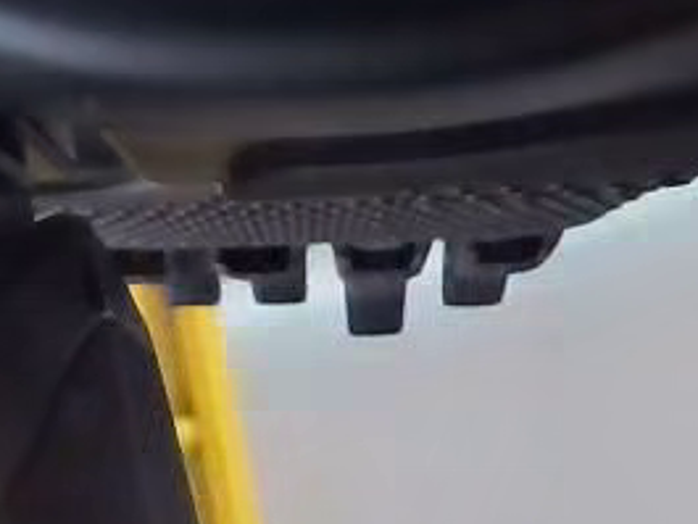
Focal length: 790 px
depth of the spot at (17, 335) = 5.8 cm
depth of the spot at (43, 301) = 6.0 cm
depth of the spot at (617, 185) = 7.7 cm
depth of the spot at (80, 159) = 6.4 cm
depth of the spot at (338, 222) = 8.2 cm
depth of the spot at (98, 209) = 7.6 cm
